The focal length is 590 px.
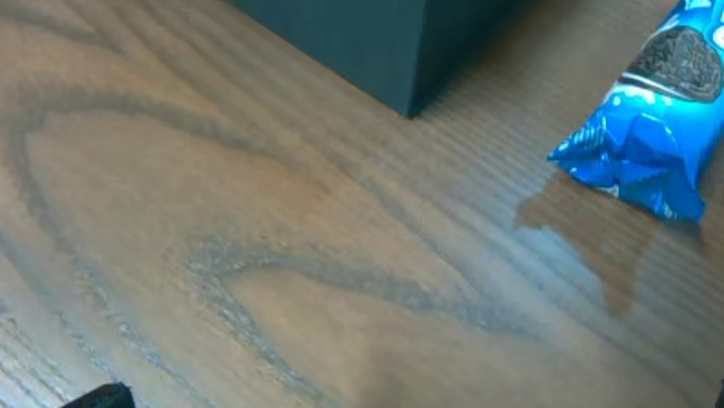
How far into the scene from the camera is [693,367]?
18.8cm

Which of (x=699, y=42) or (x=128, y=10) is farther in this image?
(x=128, y=10)

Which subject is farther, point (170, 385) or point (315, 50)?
point (315, 50)

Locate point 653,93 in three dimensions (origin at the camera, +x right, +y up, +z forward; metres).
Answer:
(0.101, 0.038, 0.195)

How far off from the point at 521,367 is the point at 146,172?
14.7cm

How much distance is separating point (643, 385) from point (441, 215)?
89mm

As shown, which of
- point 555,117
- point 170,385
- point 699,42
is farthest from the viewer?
point 555,117

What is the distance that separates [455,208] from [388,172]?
0.094 ft

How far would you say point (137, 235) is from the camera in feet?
0.68

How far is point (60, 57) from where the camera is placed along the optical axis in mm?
244

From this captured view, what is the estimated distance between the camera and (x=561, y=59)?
0.26 m

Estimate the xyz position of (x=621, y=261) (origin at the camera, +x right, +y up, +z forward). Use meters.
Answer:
(0.095, -0.021, 0.207)

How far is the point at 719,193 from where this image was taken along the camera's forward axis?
0.22 m

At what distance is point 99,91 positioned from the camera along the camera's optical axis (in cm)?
23.6

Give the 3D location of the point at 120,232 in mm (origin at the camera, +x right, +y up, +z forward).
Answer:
(-80, -10, 207)

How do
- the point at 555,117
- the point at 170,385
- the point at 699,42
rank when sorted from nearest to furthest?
the point at 170,385, the point at 699,42, the point at 555,117

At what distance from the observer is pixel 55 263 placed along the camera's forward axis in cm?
20.1

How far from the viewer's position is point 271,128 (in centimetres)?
23.0

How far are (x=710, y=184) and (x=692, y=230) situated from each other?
0.03m

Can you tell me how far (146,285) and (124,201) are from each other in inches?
1.32

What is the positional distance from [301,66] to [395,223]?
8.1 cm

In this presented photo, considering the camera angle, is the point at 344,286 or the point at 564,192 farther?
the point at 564,192

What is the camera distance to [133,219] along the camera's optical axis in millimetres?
209
